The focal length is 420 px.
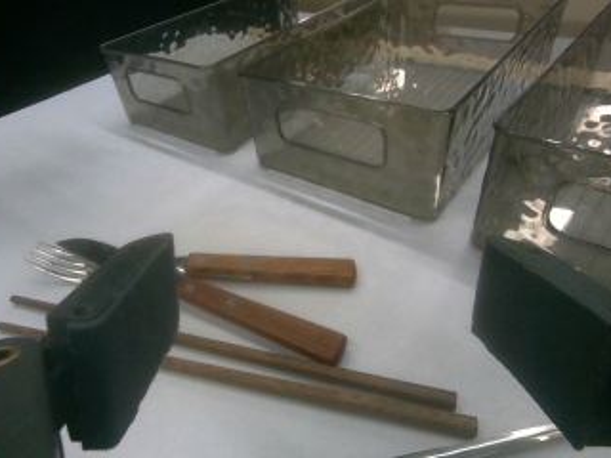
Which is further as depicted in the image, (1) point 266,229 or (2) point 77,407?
(1) point 266,229

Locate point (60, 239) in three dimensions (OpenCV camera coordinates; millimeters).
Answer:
(-175, 7, 288)

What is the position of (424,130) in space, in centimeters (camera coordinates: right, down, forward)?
(6.4, -5.3, 22.6)

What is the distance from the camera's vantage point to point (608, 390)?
0.221ft

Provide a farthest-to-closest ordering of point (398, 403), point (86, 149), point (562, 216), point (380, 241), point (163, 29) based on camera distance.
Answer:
point (163, 29)
point (86, 149)
point (380, 241)
point (562, 216)
point (398, 403)

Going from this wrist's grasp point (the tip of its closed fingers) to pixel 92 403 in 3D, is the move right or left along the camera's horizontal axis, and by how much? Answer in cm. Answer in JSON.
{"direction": "left", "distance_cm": 3.7}

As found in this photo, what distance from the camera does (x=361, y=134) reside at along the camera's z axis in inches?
10.80

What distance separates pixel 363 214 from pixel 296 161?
0.214 feet

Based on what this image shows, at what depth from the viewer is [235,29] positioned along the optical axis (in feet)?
1.65

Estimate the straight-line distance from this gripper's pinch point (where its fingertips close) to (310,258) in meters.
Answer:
0.13

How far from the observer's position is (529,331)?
0.08 m

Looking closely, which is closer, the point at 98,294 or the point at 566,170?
the point at 98,294

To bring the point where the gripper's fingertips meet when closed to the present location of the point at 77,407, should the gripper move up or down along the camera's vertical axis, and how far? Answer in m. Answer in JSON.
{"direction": "down", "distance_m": 0.021}

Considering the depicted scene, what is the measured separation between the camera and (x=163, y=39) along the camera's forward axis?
1.401 feet

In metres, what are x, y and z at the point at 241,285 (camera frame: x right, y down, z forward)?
(-0.037, 0.033, 0.240)

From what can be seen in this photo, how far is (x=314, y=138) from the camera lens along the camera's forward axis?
291 millimetres

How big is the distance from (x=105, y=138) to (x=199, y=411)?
31.5 cm

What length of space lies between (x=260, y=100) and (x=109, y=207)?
0.14 meters

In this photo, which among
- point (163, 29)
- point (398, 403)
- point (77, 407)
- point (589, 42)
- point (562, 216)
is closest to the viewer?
point (77, 407)

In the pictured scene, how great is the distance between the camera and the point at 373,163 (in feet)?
0.90

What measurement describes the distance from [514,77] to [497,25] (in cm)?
15.4

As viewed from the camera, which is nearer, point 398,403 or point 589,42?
point 398,403

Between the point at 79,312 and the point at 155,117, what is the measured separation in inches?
14.25

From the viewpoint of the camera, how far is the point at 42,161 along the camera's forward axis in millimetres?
378

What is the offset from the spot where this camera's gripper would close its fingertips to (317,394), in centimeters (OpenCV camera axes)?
(0.1, 6.6, 6.9)

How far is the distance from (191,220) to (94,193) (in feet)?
0.33

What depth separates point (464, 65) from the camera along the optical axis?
1.463ft
